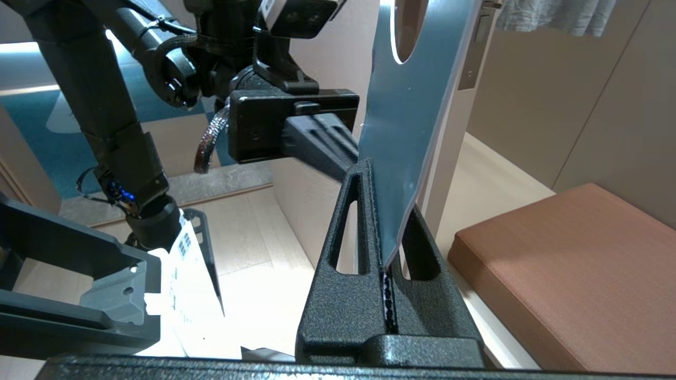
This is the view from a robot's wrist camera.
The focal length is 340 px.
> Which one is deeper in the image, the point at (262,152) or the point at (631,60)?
the point at (631,60)
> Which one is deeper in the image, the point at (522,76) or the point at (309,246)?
the point at (309,246)
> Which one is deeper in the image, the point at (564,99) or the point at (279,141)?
the point at (564,99)
